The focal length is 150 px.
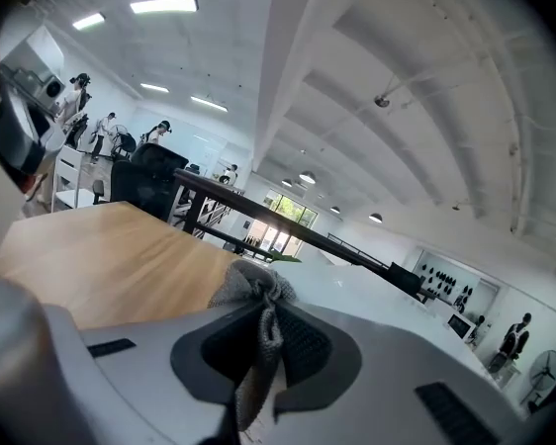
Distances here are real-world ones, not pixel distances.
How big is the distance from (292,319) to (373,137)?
443.1cm

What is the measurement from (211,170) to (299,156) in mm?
3275

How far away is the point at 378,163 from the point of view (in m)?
3.897

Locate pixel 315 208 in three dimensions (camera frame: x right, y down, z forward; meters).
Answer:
(1.782, -0.693, 7.078)

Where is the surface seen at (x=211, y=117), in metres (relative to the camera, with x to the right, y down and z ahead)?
(-2.241, -3.597, 4.230)

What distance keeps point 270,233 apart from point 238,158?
3249 millimetres

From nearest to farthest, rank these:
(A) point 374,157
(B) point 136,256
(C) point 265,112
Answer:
(B) point 136,256 < (C) point 265,112 < (A) point 374,157

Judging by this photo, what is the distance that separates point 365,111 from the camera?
2563mm

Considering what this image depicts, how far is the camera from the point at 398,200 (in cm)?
501.9

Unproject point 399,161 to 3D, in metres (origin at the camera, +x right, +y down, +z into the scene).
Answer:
(3.300, -1.667, 3.299)

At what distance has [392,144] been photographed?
2.983m

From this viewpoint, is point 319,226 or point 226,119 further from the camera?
point 319,226

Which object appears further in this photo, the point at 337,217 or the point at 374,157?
the point at 337,217

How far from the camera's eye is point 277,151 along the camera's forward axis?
5.671 m

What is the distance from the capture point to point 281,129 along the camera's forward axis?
4.423 metres

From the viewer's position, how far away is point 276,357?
0.082 meters

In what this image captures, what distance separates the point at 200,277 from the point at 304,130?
4.822 meters

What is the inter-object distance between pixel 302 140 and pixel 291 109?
1187 millimetres

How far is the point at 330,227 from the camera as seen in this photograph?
7.332 m

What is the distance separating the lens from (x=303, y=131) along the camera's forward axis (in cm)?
413.9

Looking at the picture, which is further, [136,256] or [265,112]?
[265,112]

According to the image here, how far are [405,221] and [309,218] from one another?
13.246ft

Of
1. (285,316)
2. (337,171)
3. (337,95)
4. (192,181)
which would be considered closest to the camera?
(285,316)
